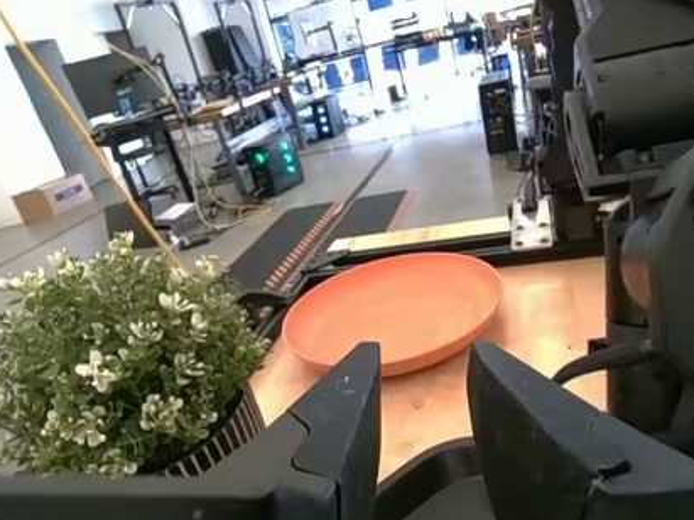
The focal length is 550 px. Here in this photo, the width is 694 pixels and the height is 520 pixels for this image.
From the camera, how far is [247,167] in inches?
176.59

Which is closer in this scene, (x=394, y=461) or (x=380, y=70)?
(x=394, y=461)

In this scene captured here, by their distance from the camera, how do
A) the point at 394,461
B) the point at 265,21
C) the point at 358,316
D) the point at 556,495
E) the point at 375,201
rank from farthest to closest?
1. the point at 265,21
2. the point at 375,201
3. the point at 358,316
4. the point at 394,461
5. the point at 556,495

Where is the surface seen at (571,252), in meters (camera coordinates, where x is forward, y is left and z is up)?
(0.647, -0.271, 0.009)

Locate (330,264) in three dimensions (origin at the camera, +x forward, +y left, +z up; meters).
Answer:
(0.793, 0.023, -0.007)

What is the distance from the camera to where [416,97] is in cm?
530.4

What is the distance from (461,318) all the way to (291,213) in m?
3.41

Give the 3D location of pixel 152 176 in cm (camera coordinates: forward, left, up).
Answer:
(468.2, 161.9, 69.6)

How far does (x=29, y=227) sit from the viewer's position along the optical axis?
542.5 centimetres

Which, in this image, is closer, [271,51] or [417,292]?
[417,292]

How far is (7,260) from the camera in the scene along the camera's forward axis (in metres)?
4.47

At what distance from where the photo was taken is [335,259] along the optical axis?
0.80 meters

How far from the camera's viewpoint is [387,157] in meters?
4.73

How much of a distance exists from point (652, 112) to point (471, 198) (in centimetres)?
309.1

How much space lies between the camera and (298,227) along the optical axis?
3.60 m

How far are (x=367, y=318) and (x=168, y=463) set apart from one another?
367mm

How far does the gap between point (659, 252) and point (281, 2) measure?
563.8 centimetres

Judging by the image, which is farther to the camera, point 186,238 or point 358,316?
point 186,238

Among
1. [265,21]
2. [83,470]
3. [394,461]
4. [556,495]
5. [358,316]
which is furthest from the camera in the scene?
[265,21]

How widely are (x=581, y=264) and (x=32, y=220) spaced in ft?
19.17

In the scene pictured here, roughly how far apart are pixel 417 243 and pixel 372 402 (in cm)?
71.2

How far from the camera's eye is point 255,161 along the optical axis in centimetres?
444.2

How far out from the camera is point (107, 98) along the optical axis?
3859 millimetres
